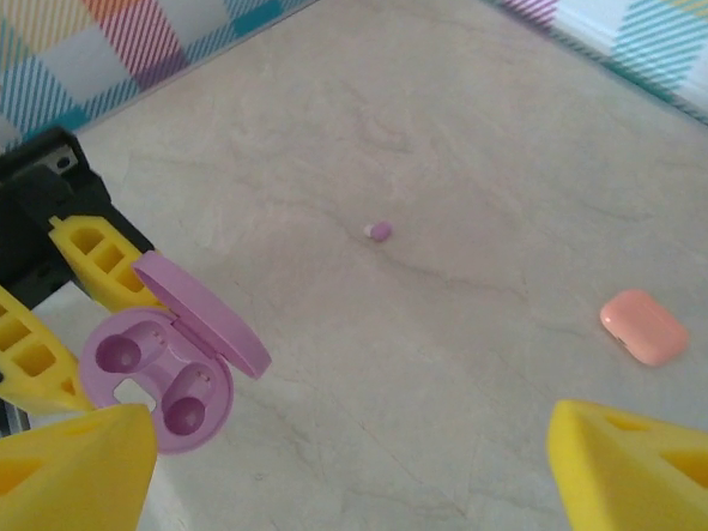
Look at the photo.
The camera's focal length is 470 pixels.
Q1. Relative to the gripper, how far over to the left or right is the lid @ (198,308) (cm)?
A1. left: 5 cm

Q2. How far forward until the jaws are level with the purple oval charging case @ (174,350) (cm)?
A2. about 7 cm

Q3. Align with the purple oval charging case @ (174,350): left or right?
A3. left

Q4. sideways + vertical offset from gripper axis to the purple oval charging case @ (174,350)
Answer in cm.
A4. left: 6 cm; down: 4 cm

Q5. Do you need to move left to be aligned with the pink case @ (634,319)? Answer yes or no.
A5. no

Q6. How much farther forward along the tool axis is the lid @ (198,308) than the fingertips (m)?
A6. about 0.06 m

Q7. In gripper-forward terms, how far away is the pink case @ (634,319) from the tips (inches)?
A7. about 10 in

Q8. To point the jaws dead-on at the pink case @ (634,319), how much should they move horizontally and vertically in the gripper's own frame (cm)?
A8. right: 23 cm; down: 14 cm

